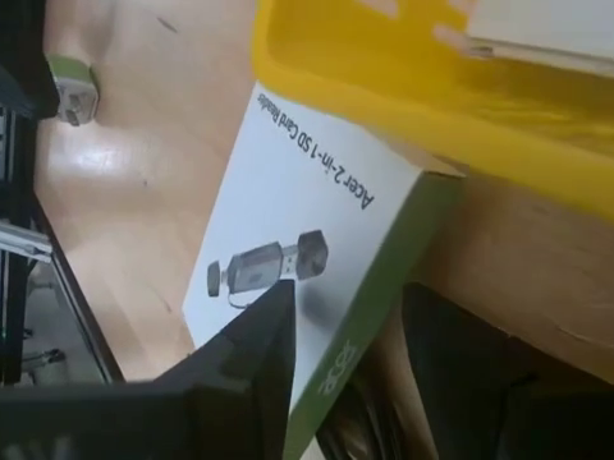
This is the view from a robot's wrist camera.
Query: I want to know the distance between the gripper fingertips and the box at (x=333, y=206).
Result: 2.7 cm
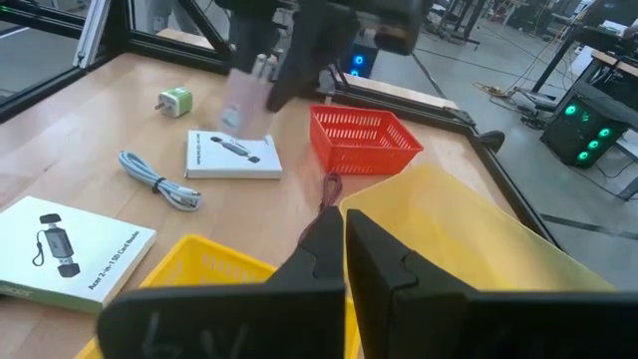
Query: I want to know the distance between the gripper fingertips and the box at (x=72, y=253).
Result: 25.7 cm
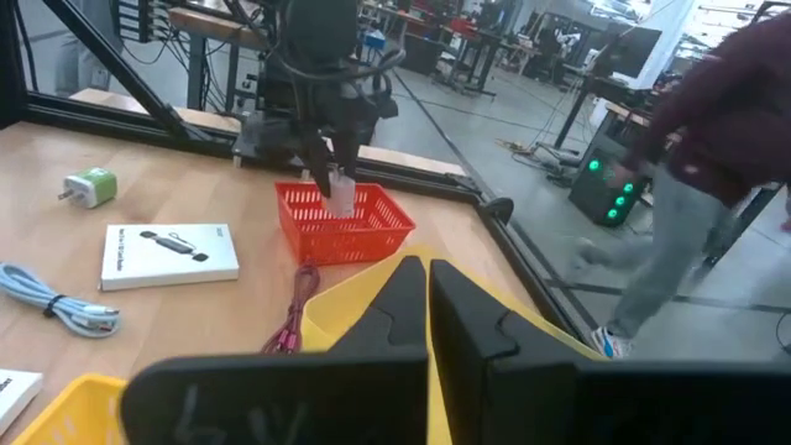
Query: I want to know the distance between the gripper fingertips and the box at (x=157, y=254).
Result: 37.8 cm
